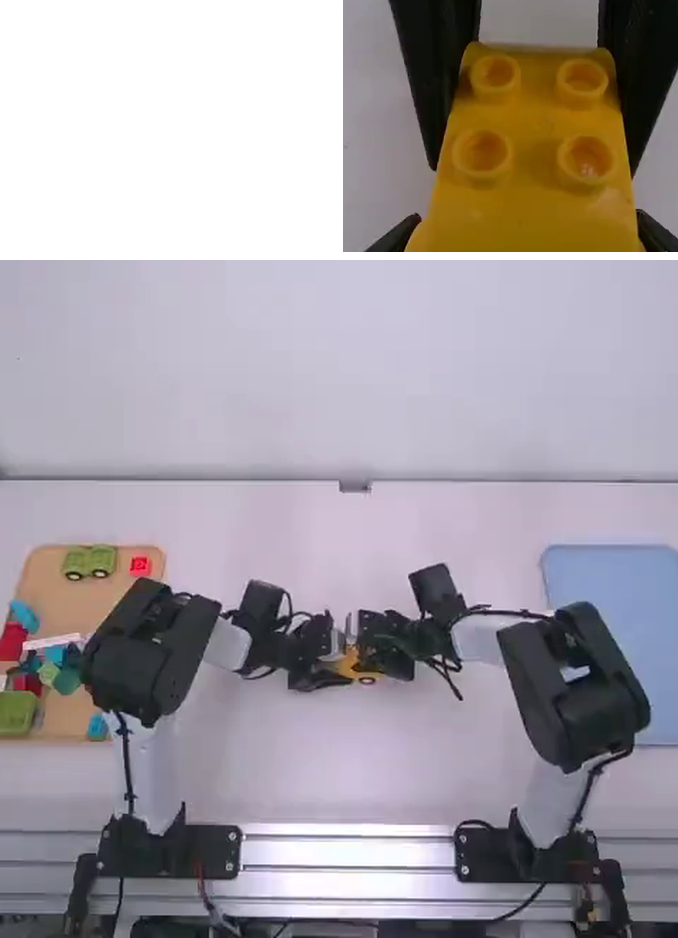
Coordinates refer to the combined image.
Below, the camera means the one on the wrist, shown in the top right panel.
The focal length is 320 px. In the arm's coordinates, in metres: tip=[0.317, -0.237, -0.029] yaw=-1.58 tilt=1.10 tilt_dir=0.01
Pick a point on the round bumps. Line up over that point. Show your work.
Round bumps: pixel (584, 156)
Where the gripper would land: (525, 229)
Offset right in the image ≈ 0.012 m
Offset up in the image ≈ -0.001 m
Image right, in the arm's axes = (cos(yaw), sin(yaw)) = (cos(-1.58), sin(-1.58)) = (-0.009, -1.000)
Image up, in the arm's axes = (-sin(yaw), cos(yaw)) = (1.000, -0.009)
Move = offset right · image right + offset up · image up = 0.012 · (-0.009, -1.000) + (-0.001) · (1.000, -0.009) = (-0.001, -0.012) m
Goal = tip + move = (0.317, -0.237) + (-0.001, -0.012) = (0.316, -0.249) m
Distance to move = √((-0.001)² + (-0.012)²) = 0.012 m
Lined up before moving (within 0.02 m)? 0.012 < 0.02, so yes
